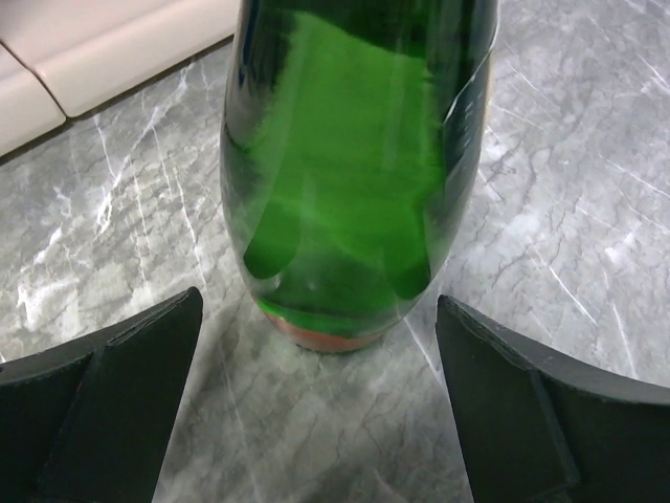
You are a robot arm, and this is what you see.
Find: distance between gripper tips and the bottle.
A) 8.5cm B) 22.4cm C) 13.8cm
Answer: A) 8.5cm
